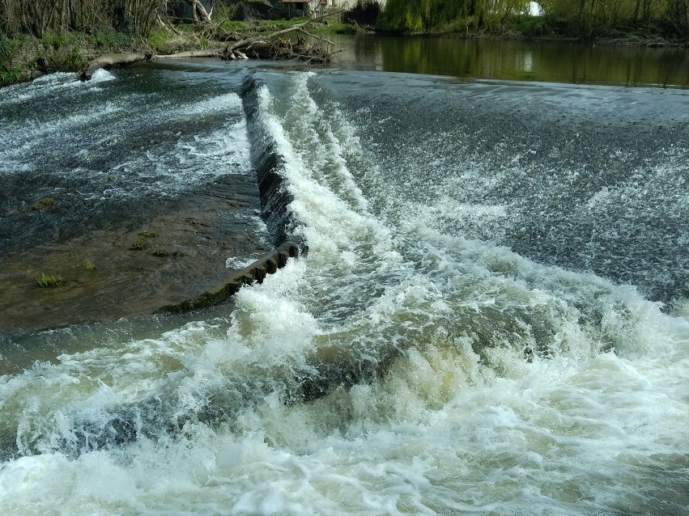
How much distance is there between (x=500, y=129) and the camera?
12.3 m

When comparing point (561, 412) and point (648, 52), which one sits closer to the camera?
point (561, 412)

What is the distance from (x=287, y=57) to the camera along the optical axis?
24.8 m

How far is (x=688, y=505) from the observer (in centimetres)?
455

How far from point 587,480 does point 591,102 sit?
10.5m

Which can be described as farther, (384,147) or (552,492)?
(384,147)

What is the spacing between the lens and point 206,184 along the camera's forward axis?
11088 mm

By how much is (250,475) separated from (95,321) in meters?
2.37

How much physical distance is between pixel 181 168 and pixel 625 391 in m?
7.84

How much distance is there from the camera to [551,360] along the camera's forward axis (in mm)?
6461

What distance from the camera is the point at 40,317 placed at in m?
6.64

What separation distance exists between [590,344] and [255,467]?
3229mm

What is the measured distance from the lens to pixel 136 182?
1099cm

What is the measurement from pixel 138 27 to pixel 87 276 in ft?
62.8

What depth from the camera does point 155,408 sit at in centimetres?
521

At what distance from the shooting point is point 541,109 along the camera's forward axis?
13456 millimetres

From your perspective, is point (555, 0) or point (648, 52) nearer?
point (648, 52)

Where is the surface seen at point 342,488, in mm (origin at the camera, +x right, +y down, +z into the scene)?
(-13, 1415, 4717)

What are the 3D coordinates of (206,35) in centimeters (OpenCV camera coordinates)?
(-487, -778, 2737)

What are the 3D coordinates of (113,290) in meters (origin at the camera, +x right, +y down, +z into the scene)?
(-2.19, 0.31, 7.27)

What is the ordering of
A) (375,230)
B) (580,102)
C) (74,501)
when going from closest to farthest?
(74,501)
(375,230)
(580,102)

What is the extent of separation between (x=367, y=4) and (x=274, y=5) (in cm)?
596

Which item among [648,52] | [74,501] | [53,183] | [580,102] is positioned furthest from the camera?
[648,52]
